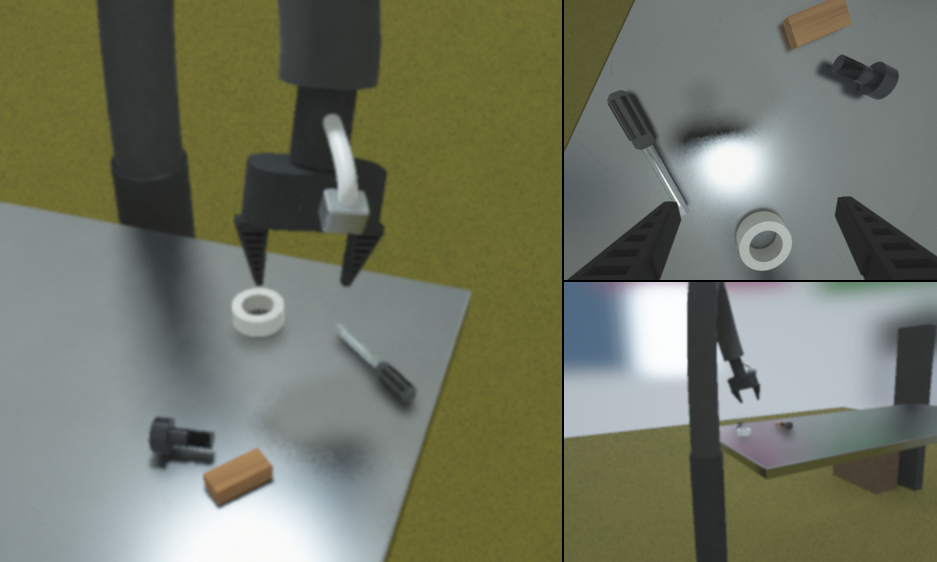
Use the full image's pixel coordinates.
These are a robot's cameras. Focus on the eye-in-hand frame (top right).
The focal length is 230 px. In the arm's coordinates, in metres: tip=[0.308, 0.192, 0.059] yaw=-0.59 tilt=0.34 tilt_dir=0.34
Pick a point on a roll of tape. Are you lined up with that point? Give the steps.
Roll of tape: pixel (767, 253)
Where the gripper would land: (730, 152)
Error right in the picture: about 0.029 m
Error up in the picture: about -0.102 m
Picture right, in the arm's axes = (cos(yaw), sin(yaw)) = (cos(-0.59), sin(-0.59)) = (0.831, -0.556)
Picture up, in the arm's axes = (-sin(yaw), cos(yaw)) = (0.556, 0.831)
Move = error right * picture right + error up * picture up = 0.029 * (0.831, -0.556) + (-0.102) * (0.556, 0.831) = (-0.033, -0.101) m
New position = tip + move = (0.308, 0.192) + (-0.033, -0.101) = (0.275, 0.091) m
Distance to move = sqrt((-0.033)^2 + (-0.101)^2) = 0.106 m
Lined up (within 0.02 m)? 0.106 >= 0.02, so no
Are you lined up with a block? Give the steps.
Block: pixel (816, 22)
Where the gripper would land: (730, 152)
Error right in the picture: about 0.074 m
Error up in the picture: about 0.106 m
Picture right, in the arm's axes = (cos(yaw), sin(yaw)) = (cos(-0.59), sin(-0.59)) = (0.831, -0.556)
Picture up, in the arm's axes = (-sin(yaw), cos(yaw)) = (0.556, 0.831)
Move = error right * picture right + error up * picture up = 0.074 * (0.831, -0.556) + 0.106 * (0.556, 0.831) = (0.120, 0.047) m
New position = tip + move = (0.308, 0.192) + (0.120, 0.047) = (0.428, 0.239) m
Distance to move = sqrt(0.120^2 + 0.047^2) = 0.129 m
Lined up (within 0.02 m)? 0.129 >= 0.02, so no
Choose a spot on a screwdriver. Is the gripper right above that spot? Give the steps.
Screwdriver: pixel (643, 142)
Where the gripper would land: (730, 152)
Error right in the picture: about -0.069 m
Error up in the picture: about 0.018 m
Picture right, in the arm's axes = (cos(yaw), sin(yaw)) = (cos(-0.59), sin(-0.59)) = (0.831, -0.556)
Picture up, in the arm's axes = (-sin(yaw), cos(yaw)) = (0.556, 0.831)
Move = error right * picture right + error up * picture up = -0.069 * (0.831, -0.556) + 0.018 * (0.556, 0.831) = (-0.047, 0.053) m
New position = tip + move = (0.308, 0.192) + (-0.047, 0.053) = (0.261, 0.245) m
Distance to move = sqrt((-0.047)^2 + 0.053^2) = 0.071 m
Lined up (within 0.02 m)? 0.071 >= 0.02, so no
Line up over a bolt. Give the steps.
Bolt: pixel (868, 76)
Where the gripper would land: (730, 152)
Error right in the picture: about 0.118 m
Error up in the picture: about 0.062 m
Picture right, in the arm's axes = (cos(yaw), sin(yaw)) = (cos(-0.59), sin(-0.59)) = (0.831, -0.556)
Picture up, in the arm's axes = (-sin(yaw), cos(yaw)) = (0.556, 0.831)
Move = error right * picture right + error up * picture up = 0.118 * (0.831, -0.556) + 0.062 * (0.556, 0.831) = (0.133, -0.014) m
New position = tip + move = (0.308, 0.192) + (0.133, -0.014) = (0.441, 0.178) m
Distance to move = sqrt(0.133^2 + (-0.014)^2) = 0.134 m
Already lined up (within 0.02 m)? 0.134 >= 0.02, so no
